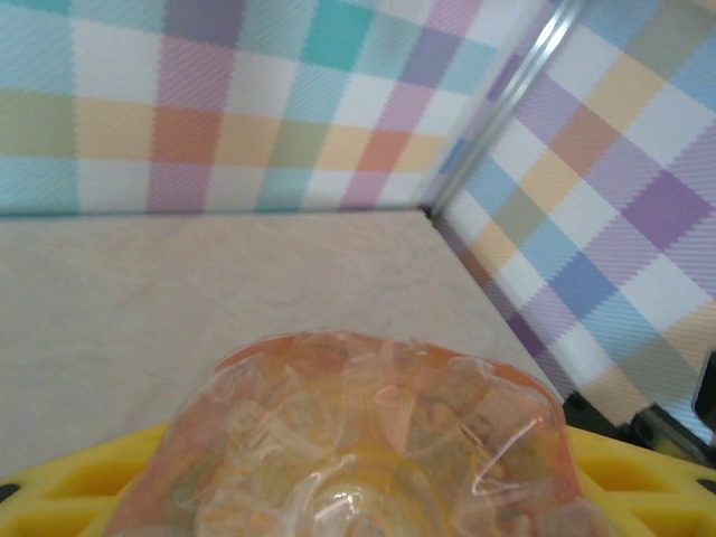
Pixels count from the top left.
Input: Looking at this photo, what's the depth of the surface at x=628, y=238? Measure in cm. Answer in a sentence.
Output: By my estimate, the surface at x=628, y=238 is 69.1 cm from the camera.
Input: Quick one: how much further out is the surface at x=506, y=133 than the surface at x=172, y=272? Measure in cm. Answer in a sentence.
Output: Behind the surface at x=172, y=272, at a greater camera distance, sits the surface at x=506, y=133, by 25.8 cm.
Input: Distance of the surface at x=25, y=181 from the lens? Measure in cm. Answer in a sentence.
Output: From the lens, the surface at x=25, y=181 is about 54.8 cm away.
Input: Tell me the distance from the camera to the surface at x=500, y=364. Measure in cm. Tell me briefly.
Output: The depth at the surface at x=500, y=364 is 72.2 cm.
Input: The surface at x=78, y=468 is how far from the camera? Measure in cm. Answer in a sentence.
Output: The distance from the camera to the surface at x=78, y=468 is 6.9 cm.
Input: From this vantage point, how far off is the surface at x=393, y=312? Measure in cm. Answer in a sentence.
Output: In this image, the depth of the surface at x=393, y=312 is roughly 70.7 cm.
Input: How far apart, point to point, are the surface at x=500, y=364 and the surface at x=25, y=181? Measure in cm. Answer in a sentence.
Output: The estimated distance from the surface at x=25, y=181 to the surface at x=500, y=364 is 73.1 cm.
